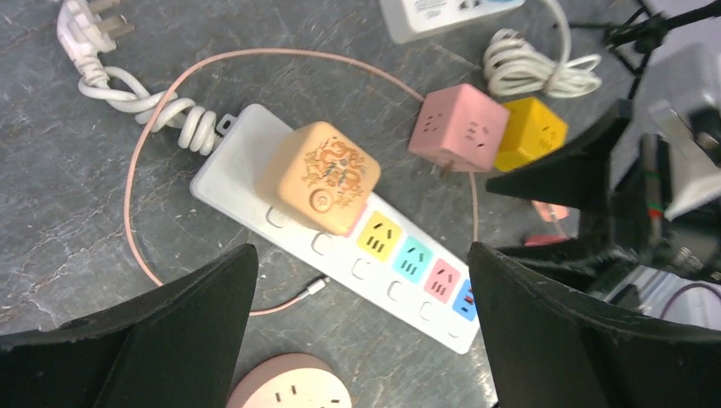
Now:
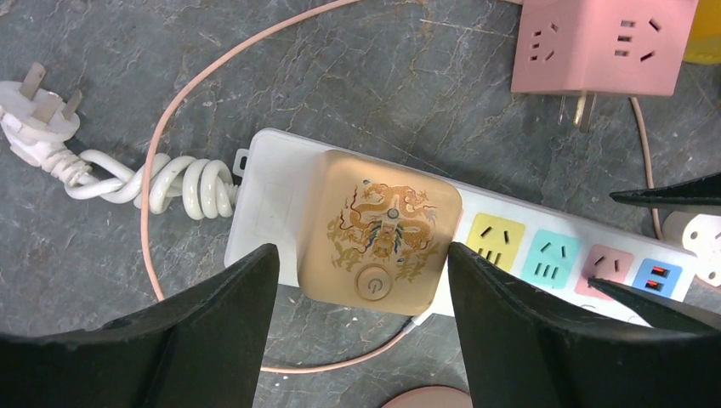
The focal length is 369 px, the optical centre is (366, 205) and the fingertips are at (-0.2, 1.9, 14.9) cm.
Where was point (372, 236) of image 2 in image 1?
[328, 170]
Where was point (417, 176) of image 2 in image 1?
[361, 148]
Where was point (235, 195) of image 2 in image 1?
[216, 141]
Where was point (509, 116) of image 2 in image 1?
[404, 164]
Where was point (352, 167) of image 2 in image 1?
[329, 127]
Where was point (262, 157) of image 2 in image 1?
[250, 120]
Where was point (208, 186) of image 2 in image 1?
[204, 126]
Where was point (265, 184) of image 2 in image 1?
[246, 139]
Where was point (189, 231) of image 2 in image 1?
[159, 159]
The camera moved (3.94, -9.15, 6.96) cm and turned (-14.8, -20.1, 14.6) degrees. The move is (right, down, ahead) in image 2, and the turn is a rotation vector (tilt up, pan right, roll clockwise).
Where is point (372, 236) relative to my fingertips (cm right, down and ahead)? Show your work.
In image 1: (328, 170)
Lens distortion: small
Without the rotation = (328, 170) rotated by (14.8, 20.1, -14.6) degrees = (439, 62)
Disparity in y = 62 − 236 = -174 px
Pixels from centre = 62 − 205 = -143 px
Depth = (focal length × move down − pixels from centre × move ahead) / disparity = (369 × (-9.15) − (-143) × 6.96) / (-174) = (-3376.35 − (-995.28)) / (-174) = -2381.07 / (-174) = 13.7 cm
Right of the camera = (x − centre x) × depth / focal length = (372 − 366) × 13.7 / 369 = 0.2 cm
Down from the camera = (y − centre y) × depth / focal length = (236 − 205) × 13.7 / 369 = 1.2 cm
Offset = (right, down, depth) − fingertips = (0.2, 1.2, 13.7) − (-0.2, 1.9, 14.9) = (0.4, -0.7, -1.2) cm
Is that point where the fingertips would close? maybe
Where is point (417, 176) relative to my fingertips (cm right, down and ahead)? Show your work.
In image 1: (361, 148)
Lens distortion: small
Without the rotation = (361, 148) rotated by (14.8, 20.1, -14.6) degrees = (470, 24)
Disparity in y = 24 − 176 = -152 px
Pixels from centre = 24 − 205 = -181 px
Depth = (focal length × move down − pixels from centre × move ahead) / disparity = (369 × (-9.15) − (-181) × 6.96) / (-152) = (-3376.35 − (-1259.76)) / (-152) = -2116.59 / (-152) = 13.9 cm
Right of the camera = (x − centre x) × depth / focal length = (417 − 366) × 13.9 / 369 = 1.9 cm
Down from the camera = (y − centre y) × depth / focal length = (176 − 205) × 13.9 / 369 = -1.1 cm
Offset = (right, down, depth) − fingertips = (1.9, -1.1, 13.9) − (-0.2, 1.9, 14.9) = (2.1, -3.0, -1.0) cm
Is that point where the fingertips would close? no
